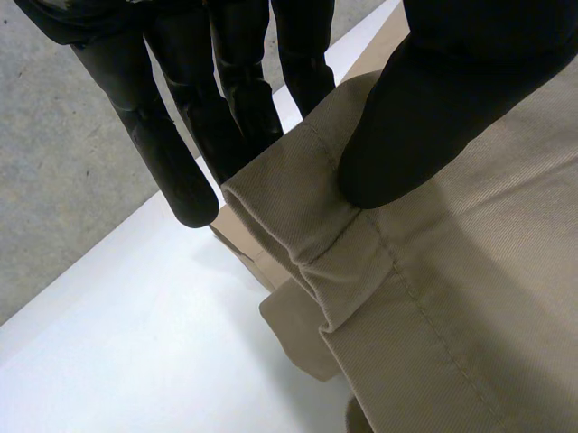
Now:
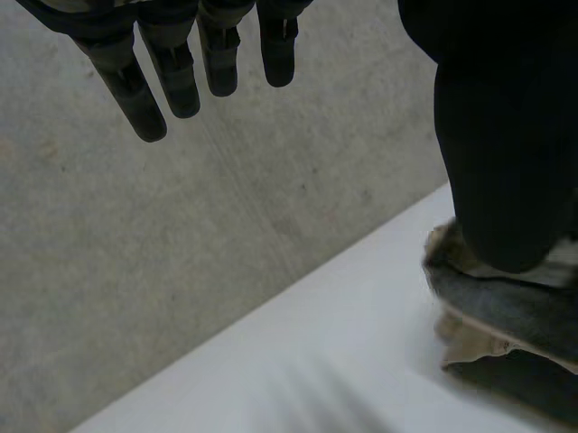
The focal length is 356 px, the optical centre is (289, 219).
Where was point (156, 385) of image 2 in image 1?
[93, 258]
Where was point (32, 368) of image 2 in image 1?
out of view
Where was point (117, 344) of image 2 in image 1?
[38, 227]
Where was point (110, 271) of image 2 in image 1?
[4, 153]
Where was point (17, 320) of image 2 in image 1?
out of view
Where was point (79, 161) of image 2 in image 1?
out of view
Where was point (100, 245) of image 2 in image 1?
out of view
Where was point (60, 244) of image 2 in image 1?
out of view
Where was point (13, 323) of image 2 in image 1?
out of view
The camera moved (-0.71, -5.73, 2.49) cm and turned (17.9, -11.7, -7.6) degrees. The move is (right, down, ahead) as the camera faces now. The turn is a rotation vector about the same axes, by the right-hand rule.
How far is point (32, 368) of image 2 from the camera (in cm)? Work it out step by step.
Match in image 1: out of view, so can't triangulate
Depth ≈ 56.2 cm
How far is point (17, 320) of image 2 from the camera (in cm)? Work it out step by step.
Match in image 1: out of view, so can't triangulate
Depth ≈ 55.3 cm
